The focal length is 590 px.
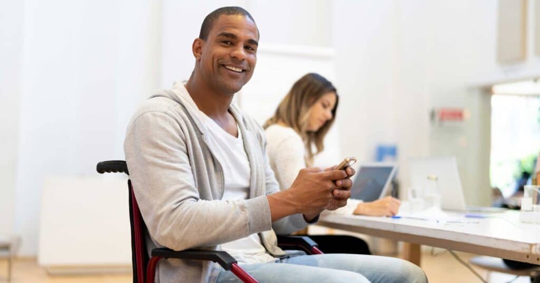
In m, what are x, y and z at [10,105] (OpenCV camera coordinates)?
(-2.49, -0.35, 5.66)

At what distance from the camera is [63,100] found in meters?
5.82

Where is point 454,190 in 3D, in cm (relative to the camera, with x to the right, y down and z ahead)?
(87, 23, 276)

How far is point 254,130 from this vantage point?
1.99 metres

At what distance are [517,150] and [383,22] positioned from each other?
7.52 feet

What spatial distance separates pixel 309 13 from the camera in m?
6.59

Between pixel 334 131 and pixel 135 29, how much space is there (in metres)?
2.26

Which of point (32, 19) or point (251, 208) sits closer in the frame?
point (251, 208)

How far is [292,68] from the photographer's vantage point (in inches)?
213

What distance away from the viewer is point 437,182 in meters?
2.85

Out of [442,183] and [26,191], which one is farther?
[26,191]

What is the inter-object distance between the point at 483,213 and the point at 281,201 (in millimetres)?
1434

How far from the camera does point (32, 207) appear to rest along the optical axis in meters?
5.72

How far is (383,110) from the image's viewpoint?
691 cm

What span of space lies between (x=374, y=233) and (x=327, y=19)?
475cm

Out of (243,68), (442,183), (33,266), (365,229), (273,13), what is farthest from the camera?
(273,13)

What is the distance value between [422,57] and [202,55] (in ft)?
17.8

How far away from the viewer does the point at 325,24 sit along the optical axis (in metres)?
6.66

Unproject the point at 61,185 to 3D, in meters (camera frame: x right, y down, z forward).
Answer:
(-1.74, 0.36, 4.92)

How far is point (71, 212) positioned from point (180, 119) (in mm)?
3643

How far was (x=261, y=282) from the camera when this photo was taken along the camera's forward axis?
154 centimetres

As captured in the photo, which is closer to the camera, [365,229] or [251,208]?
[251,208]

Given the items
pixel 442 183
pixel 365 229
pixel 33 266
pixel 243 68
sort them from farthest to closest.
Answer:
pixel 33 266, pixel 442 183, pixel 365 229, pixel 243 68
